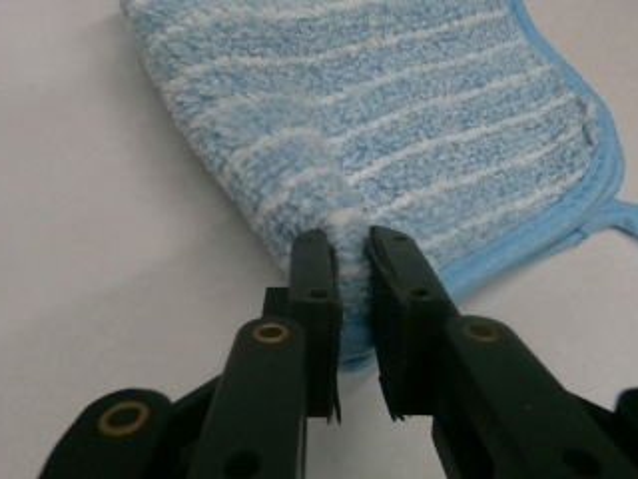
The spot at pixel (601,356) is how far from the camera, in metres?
Roughly 0.144 m from the viewpoint.

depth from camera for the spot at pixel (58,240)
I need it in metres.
Around 0.115 m.

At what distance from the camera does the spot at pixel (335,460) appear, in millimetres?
Somewhere near 113 mm.

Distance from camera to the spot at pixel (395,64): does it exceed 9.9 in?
No.

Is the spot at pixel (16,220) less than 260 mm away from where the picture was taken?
Yes.

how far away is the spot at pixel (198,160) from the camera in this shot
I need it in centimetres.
The spot at pixel (198,160) sits about 13.5 cm away.

